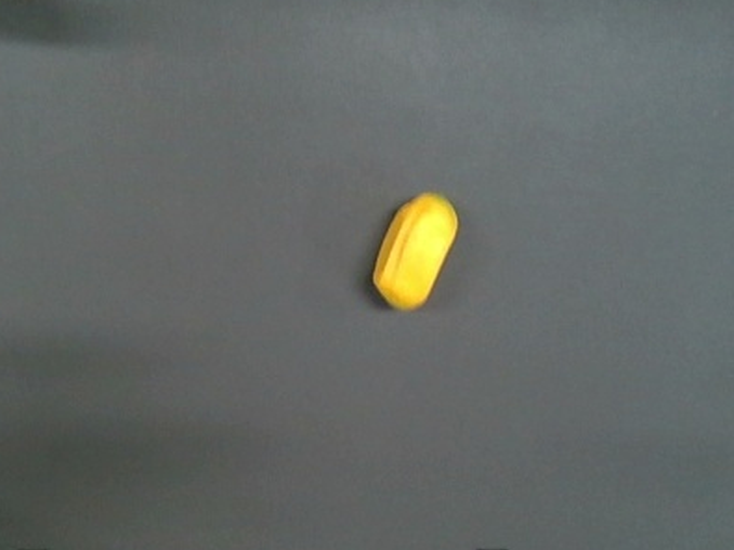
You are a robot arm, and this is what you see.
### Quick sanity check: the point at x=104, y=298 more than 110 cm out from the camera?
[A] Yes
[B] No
[B]

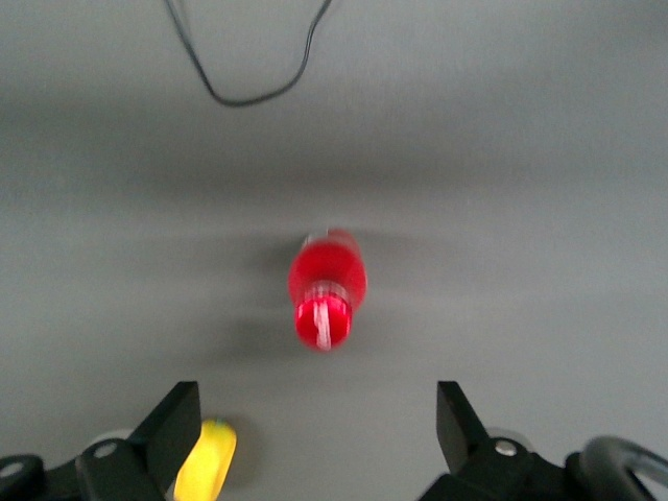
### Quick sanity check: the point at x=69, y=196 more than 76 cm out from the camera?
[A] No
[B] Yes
[A]

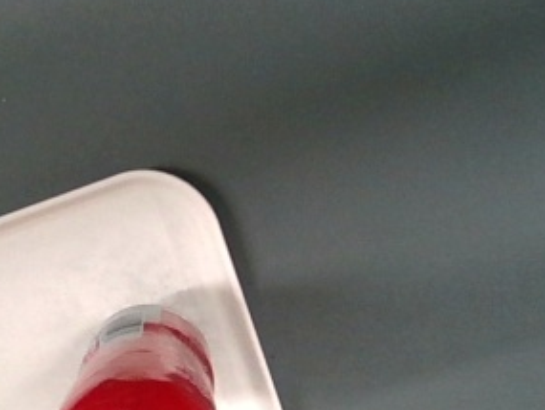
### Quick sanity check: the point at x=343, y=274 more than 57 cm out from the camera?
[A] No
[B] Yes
[A]

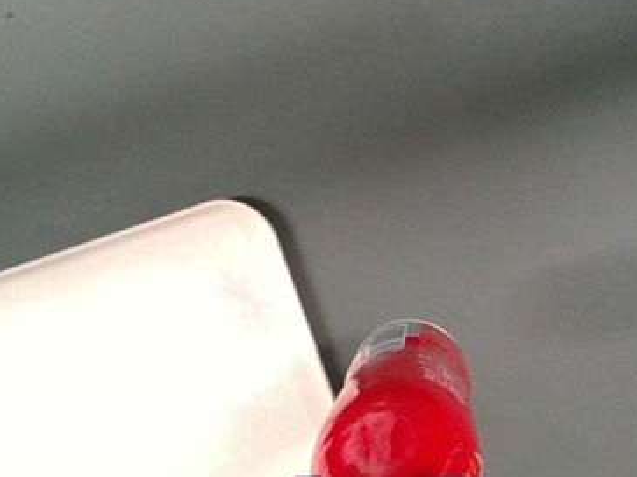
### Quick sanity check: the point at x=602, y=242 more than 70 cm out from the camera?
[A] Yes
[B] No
[B]

